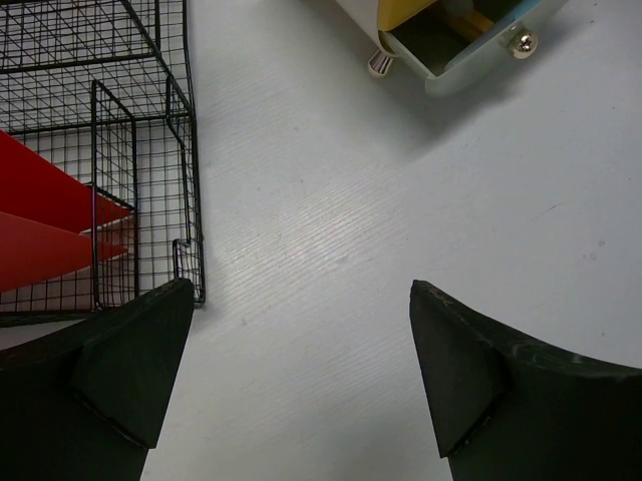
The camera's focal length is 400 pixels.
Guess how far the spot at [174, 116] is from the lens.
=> 37.4 cm
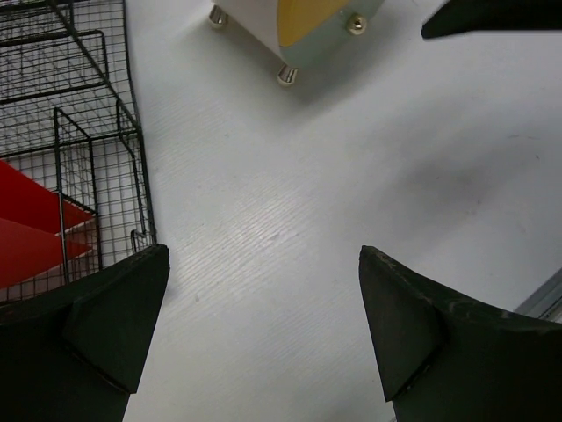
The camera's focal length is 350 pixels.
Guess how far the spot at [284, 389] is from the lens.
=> 33.0 cm
